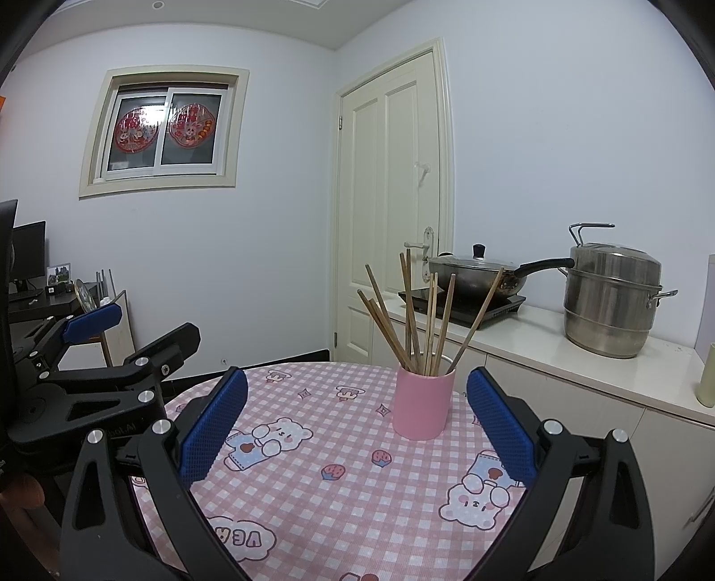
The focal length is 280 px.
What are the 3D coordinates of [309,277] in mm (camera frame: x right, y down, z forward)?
(-314, -94, 1846)

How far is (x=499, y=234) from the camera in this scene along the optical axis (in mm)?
927

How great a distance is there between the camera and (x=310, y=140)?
5.451ft

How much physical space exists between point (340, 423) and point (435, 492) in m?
0.179

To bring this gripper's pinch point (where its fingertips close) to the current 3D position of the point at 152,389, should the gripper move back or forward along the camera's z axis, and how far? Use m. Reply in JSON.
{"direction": "back", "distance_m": 0.051}

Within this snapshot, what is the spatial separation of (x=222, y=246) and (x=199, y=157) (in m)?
0.598

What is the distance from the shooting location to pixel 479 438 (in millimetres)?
330

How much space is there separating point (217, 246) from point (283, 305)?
0.576m

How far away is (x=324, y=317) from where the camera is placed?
1967mm

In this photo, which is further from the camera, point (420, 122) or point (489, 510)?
point (420, 122)

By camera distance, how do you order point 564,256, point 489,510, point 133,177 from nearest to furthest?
point 489,510 → point 564,256 → point 133,177

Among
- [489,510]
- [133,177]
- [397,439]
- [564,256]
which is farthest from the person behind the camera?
[133,177]

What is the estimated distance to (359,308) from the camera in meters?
1.693

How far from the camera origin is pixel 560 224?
72.6 cm

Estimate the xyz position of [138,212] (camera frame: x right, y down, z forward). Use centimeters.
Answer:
(-122.9, -44.4, 115.4)

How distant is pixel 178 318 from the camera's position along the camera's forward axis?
1.391 metres

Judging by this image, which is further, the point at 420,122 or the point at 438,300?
the point at 420,122

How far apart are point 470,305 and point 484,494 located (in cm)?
51.6

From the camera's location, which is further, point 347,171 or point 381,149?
point 347,171

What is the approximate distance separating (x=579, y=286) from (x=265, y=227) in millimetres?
1610

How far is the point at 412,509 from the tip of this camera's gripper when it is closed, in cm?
22.3

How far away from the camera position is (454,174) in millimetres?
1052

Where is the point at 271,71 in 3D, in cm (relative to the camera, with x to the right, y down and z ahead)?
(-58.1, -150.8, 138.4)

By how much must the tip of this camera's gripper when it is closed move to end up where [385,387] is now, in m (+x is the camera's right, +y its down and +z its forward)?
(0.054, 0.140, 0.360)

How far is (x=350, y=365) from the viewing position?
0.574 metres

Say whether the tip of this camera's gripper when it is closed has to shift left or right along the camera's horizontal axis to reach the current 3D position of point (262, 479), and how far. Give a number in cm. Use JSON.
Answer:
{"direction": "left", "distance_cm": 11.1}

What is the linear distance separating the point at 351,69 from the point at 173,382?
2.415 m
